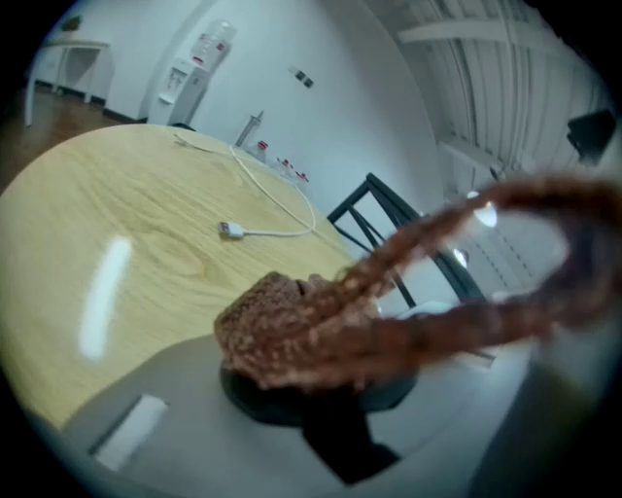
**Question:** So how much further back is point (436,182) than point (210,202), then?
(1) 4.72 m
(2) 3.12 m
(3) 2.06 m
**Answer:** 3

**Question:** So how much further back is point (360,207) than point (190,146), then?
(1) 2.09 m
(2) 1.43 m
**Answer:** 1

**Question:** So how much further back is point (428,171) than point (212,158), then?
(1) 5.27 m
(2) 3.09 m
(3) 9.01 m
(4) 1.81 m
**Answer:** 4

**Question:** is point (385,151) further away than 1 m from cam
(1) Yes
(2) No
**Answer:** 1

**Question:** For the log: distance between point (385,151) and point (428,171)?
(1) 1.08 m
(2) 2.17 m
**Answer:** 1

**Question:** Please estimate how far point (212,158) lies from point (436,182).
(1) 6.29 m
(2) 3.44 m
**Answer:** 2

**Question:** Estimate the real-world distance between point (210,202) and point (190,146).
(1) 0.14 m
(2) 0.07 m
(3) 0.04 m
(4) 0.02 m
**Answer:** 1

